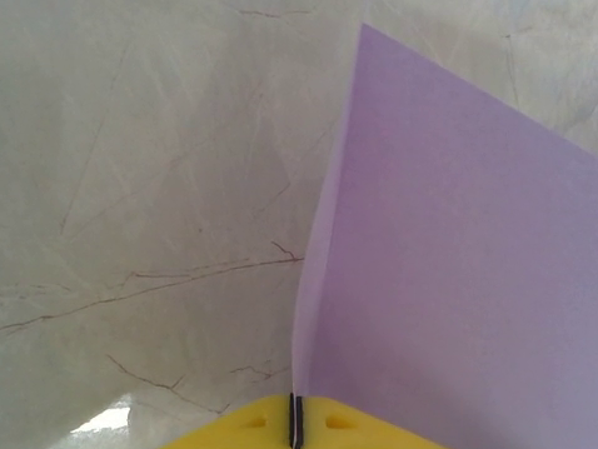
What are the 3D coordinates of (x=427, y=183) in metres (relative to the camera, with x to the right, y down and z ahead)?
(0.034, -0.011, 0.132)

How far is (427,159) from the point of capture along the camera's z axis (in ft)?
0.430

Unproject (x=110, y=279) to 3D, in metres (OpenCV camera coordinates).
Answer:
(-0.036, 0.011, 0.094)

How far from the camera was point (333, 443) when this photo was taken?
70 millimetres

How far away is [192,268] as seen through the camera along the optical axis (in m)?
0.102

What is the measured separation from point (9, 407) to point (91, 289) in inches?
1.00

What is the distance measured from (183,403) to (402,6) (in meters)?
0.106

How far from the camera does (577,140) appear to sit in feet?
0.569

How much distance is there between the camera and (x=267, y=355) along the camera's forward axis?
0.117 meters

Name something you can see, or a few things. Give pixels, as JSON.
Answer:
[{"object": "paper plane", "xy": [488, 313]}]

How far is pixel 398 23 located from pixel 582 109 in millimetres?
91

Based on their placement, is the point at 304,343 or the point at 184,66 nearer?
the point at 184,66

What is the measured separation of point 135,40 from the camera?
8.9 centimetres

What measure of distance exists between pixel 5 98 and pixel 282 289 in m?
0.067

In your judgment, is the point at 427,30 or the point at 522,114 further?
the point at 522,114

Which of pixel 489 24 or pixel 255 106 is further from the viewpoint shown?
pixel 489 24

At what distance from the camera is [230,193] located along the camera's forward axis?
0.104m

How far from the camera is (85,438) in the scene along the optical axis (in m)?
0.096
